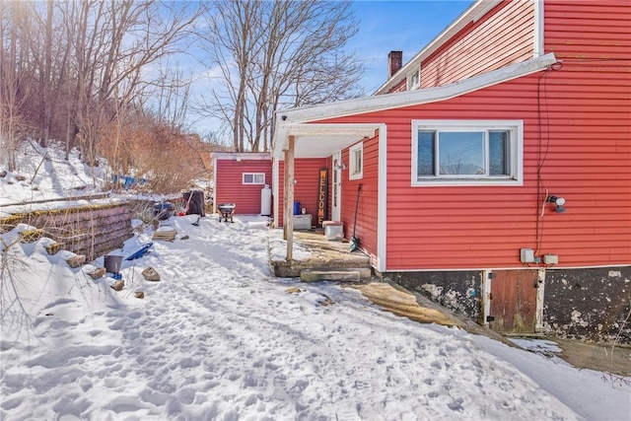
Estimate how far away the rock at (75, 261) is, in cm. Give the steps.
Edges: (68, 265), (85, 257)
True size ≈ 21.4 cm
Apparent size = √((85 − 68)² + (265 − 257)²) = 19 px
Focal length ≈ 340 px
Depth = focal length × true size / apparent size = 340 × 21.4 / 19 = 382.9 cm
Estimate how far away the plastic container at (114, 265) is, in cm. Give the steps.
Edges: (103, 264), (121, 264)
True size ≈ 24.1 cm
Apparent size = 121 − 103 = 18 px
Depth = focal length × true size / apparent size = 340 × 24.1 / 18 = 455.2 cm
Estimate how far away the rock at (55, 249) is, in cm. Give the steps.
Edges: (46, 252), (61, 244)
True size ≈ 18.8 cm
Apparent size = √((61 − 46)² + (252 − 244)²) = 17 px
Depth = focal length × true size / apparent size = 340 × 18.8 / 17 = 376.0 cm
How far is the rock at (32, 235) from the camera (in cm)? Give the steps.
Edges: (20, 238), (43, 232)
True size ≈ 26.2 cm
Apparent size = √((43 − 20)² + (238 − 232)²) = 24 px
Depth = focal length × true size / apparent size = 340 × 26.2 / 24 = 371.2 cm
